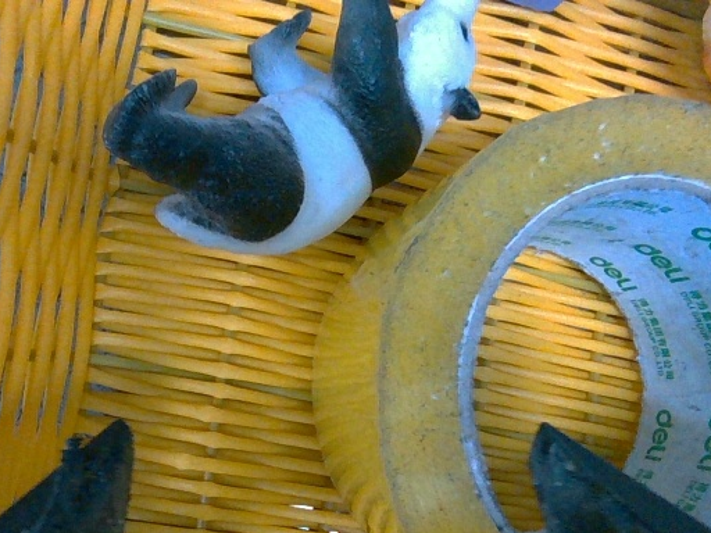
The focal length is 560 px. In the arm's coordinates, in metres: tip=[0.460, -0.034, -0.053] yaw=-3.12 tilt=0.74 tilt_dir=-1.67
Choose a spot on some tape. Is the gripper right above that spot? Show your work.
Tape: at (628, 165)
Spot straight below the gripper: (297, 446)
Offset right in the picture ≈ 0.051 m
Offset up in the picture ≈ 0.049 m
Picture right, in the arm's axes = (cos(yaw), sin(yaw)) = (cos(-3.12), sin(-3.12)) = (-1.000, -0.022)
Picture up, in the arm's axes = (-sin(yaw), cos(yaw)) = (0.022, -1.000)
Move = offset right × picture right + offset up × picture up = 0.051 × (-1.000, -0.022) + 0.049 × (0.022, -1.000) = (-0.050, -0.050) m
Target = tip + move = (0.460, -0.034) + (-0.050, -0.050) = (0.410, -0.084) m
Length of the move = √((-0.050)² + (-0.050)²) = 0.071 m
Lined up (within 0.02 m)? 0.071 ≥ 0.02, so no
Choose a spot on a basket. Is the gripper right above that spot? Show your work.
Basket: at (17, 306)
Spot straight below the gripper: (297, 446)
Offset right in the picture ≈ -0.061 m
Offset up in the picture ≈ 0.026 m
Picture right, in the arm's axes = (cos(yaw), sin(yaw)) = (cos(-3.12), sin(-3.12)) = (-1.000, -0.022)
Picture up, in the arm's axes = (-sin(yaw), cos(yaw)) = (0.022, -1.000)
Move = offset right × picture right + offset up × picture up = -0.061 × (-1.000, -0.022) + 0.026 × (0.022, -1.000) = (0.062, -0.025) m
Target = tip + move = (0.460, -0.034) + (0.062, -0.025) = (0.522, -0.059) m
Length of the move = √(0.062² + (-0.025)²) = 0.067 m
Lined up (within 0.02 m)? 0.067 ≥ 0.02, so no
